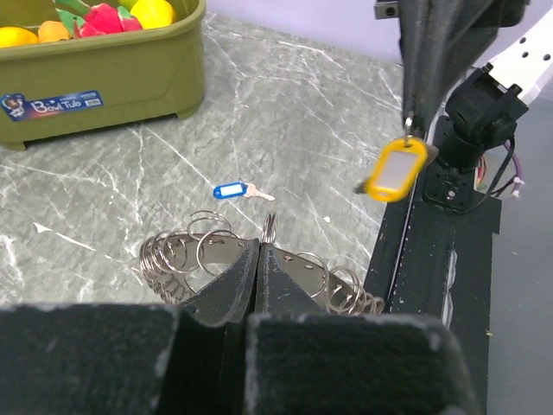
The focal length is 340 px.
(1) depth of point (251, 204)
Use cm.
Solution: 48.4 centimeters
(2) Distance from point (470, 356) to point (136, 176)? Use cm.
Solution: 49.4 centimeters
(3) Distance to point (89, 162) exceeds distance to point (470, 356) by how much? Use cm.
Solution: 13.0 centimeters
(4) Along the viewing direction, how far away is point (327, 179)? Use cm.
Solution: 51.7 centimeters
